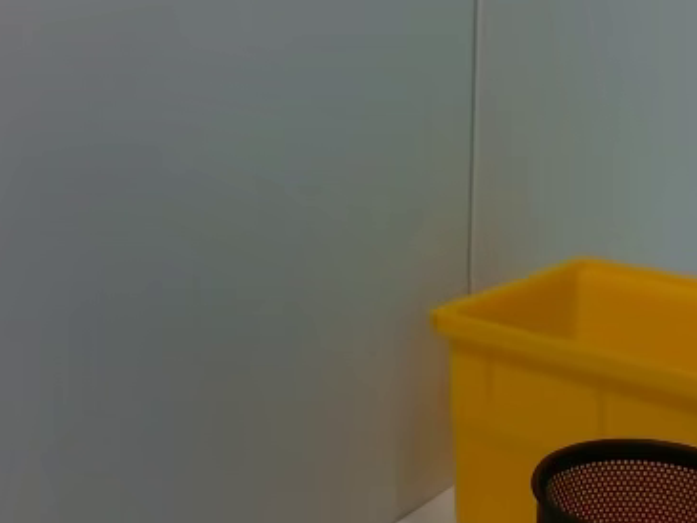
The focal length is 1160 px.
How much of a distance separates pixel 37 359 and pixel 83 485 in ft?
0.19

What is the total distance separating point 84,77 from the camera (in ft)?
1.36

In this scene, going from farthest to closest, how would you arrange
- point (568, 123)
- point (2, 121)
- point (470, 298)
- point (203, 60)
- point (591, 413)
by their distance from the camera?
1. point (568, 123)
2. point (470, 298)
3. point (591, 413)
4. point (203, 60)
5. point (2, 121)

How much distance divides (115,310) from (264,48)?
125mm

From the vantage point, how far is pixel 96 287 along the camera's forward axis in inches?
17.10

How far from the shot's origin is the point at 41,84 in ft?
1.32

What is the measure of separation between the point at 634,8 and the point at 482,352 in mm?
301

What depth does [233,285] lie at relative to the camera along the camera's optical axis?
491mm

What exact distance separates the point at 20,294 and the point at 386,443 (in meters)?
0.25

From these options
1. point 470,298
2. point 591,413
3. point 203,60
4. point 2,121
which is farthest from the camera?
point 470,298

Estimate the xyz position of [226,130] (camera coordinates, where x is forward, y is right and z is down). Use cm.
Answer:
(47.3, -4.9, -5.3)

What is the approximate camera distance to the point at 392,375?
0.59 meters

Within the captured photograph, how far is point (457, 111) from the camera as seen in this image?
602mm

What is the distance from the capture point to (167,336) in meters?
0.47

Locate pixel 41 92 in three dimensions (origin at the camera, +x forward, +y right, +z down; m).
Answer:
(0.402, -0.104, -0.058)

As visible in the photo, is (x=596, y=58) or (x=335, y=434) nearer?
(x=335, y=434)

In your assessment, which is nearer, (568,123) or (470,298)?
(470,298)

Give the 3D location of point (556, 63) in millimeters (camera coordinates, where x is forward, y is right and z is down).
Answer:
(675, 122, -116)

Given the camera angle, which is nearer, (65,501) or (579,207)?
(65,501)

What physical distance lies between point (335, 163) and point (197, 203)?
8.6 cm

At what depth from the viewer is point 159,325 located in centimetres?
46.3

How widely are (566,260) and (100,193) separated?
37.4 centimetres

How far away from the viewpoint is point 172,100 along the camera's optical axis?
448 mm
